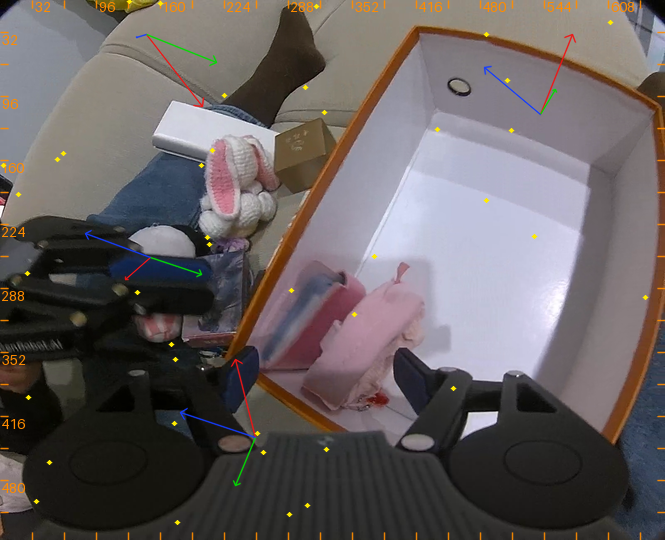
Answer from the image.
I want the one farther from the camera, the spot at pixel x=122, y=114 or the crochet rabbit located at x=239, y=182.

The spot at pixel x=122, y=114

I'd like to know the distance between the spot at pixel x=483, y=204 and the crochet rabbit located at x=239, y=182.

22.8 cm

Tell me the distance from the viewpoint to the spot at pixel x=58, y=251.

13.0 cm

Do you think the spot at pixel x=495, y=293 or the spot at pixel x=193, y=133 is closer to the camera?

The spot at pixel x=495, y=293

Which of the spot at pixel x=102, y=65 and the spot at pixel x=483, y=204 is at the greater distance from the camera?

The spot at pixel x=102, y=65

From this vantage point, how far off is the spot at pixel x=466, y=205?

24.7 cm

